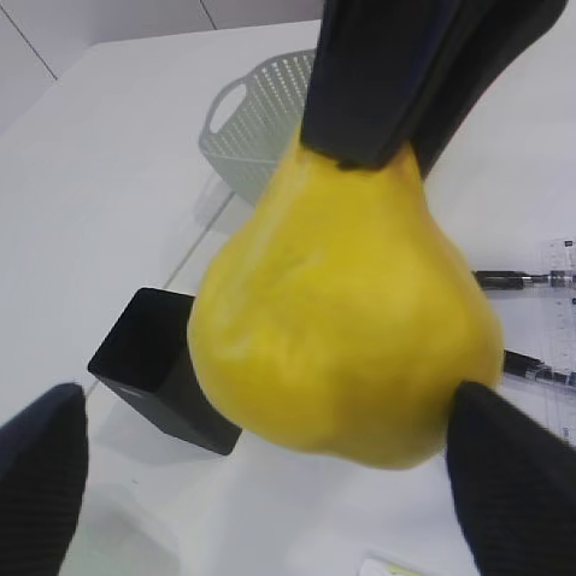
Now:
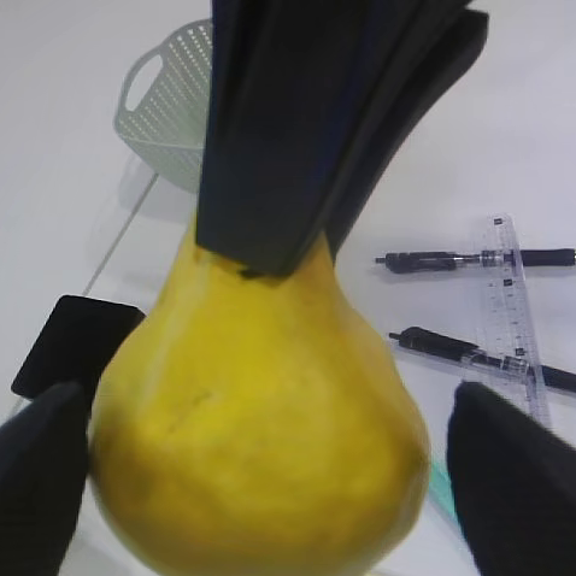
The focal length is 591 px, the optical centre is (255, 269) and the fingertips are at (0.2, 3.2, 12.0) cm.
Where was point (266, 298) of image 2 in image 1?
[361, 185]
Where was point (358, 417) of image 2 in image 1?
[438, 284]
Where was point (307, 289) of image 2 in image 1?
[398, 183]
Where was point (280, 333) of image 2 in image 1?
[371, 213]
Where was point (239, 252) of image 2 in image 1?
[340, 143]
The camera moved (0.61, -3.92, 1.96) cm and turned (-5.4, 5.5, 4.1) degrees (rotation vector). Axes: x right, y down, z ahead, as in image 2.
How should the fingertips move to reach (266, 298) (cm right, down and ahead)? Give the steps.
Same point in image 1: (361, 185)
Lens distortion: small
Corrected for the turn = (361, 185) rotated by (5.4, -5.5, -4.1) degrees = (296, 123)
Disparity in y = 123 - 298 = -175 px
Pixels from centre = 123 - 269 = -146 px
Depth = (focal length * move down - pixels from centre * move ahead) / disparity = (591 * (-3.92) - (-146) * 1.96) / (-175) = (-2316.72 - (-286.16)) / (-175) = -2030.56 / (-175) = 11.6 cm
Right of the camera = (x - centre x) * depth / focal length = (266 - 255) * 11.6 / 591 = 0.2 cm
Down from the camera = (y - centre y) * depth / focal length = (298 - 269) * 11.6 / 591 = 0.6 cm
From the fingertips = (right, down, depth) - fingertips = (0.2, 0.6, 11.6) - (0.2, 3.2, 12.0) = (0.0, -2.6, -0.4) cm
Would the fingertips close on that exact spot? no
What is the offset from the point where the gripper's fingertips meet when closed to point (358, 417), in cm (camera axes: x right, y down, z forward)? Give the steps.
Same point in image 1: (438, 284)
Lens distortion: small
Corrected for the turn = (438, 284) rotated by (5.4, -5.5, -4.1) degrees = (377, 218)
Disparity in y = 218 - 417 = -199 px
Pixels from centre = 218 - 269 = -51 px
Depth = (focal length * move down - pixels from centre * move ahead) / disparity = (591 * (-3.92) - (-51) * 1.96) / (-199) = (-2316.72 - (-99.96)) / (-199) = -2216.76 / (-199) = 11.1 cm
Right of the camera = (x - centre x) * depth / focal length = (358 - 255) * 11.1 / 591 = 1.9 cm
Down from the camera = (y - centre y) * depth / focal length = (417 - 269) * 11.1 / 591 = 2.8 cm
From the fingertips = (right, down, depth) - fingertips = (1.9, 2.8, 11.1) - (0.2, 3.2, 12.0) = (1.7, -0.4, -0.9) cm
Would the fingertips close on that exact spot? yes
